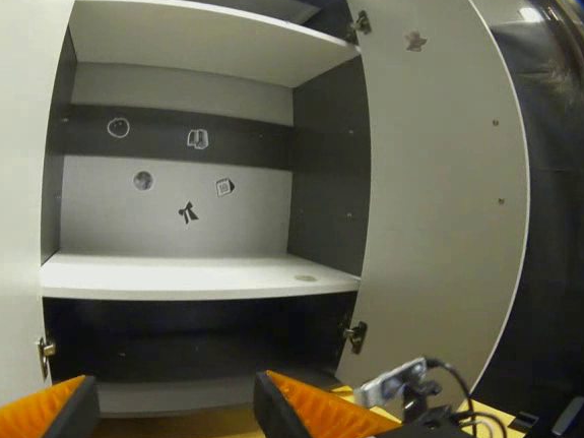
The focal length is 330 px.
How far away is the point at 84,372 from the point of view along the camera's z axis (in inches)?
14.19

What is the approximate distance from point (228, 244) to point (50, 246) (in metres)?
0.365

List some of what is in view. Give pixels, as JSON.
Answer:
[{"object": "black cable", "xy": [461, 382]}]

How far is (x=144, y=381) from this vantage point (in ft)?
1.265

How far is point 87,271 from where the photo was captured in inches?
14.47

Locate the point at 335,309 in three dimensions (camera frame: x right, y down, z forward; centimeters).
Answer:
(8.4, 17.3, 54.8)

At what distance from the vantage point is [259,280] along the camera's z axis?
450 millimetres

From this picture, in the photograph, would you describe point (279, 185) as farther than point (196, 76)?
Yes

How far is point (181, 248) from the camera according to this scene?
0.628 meters

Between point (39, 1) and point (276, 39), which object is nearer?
point (39, 1)

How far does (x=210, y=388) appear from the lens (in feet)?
1.344

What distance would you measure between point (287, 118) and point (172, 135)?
0.276m

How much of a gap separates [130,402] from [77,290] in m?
0.196

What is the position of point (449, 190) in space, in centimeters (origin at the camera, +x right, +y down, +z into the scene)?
(20.8, -4.1, 38.4)

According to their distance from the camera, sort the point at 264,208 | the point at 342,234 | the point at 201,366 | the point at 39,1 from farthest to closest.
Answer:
1. the point at 264,208
2. the point at 342,234
3. the point at 201,366
4. the point at 39,1

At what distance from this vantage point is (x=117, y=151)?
54.8cm

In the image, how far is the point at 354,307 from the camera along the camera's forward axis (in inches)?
19.73

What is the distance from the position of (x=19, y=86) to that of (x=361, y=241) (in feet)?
1.699
